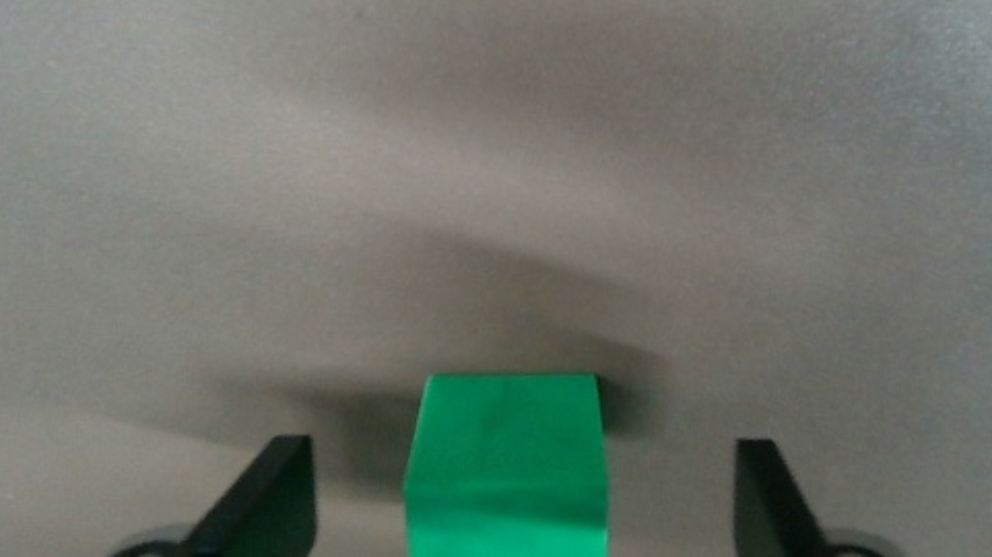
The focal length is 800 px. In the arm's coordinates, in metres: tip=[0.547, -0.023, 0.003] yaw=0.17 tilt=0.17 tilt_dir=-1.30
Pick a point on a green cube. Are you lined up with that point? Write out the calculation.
Green cube: pixel (508, 494)
Going straight down, the gripper lands at: (525, 496)
Error right in the image ≈ -0.001 m
Error up in the image ≈ 0.020 m
Image right, in the arm's axes = (cos(yaw), sin(yaw)) = (cos(0.17), sin(0.17)) = (0.986, 0.169)
Image up, in the arm's axes = (-sin(yaw), cos(yaw)) = (-0.169, 0.986)
Move = error right × image right + error up × image up = -0.001 × (0.986, 0.169) + 0.020 × (-0.169, 0.986) = (-0.004, 0.020) m
Target = tip + move = (0.547, -0.023) + (-0.004, 0.020) = (0.543, -0.003) m
Distance to move = √((-0.004)² + 0.020²) = 0.02040 m
Lined up (within 0.02 m)? 0.02040 ≥ 0.02, so no
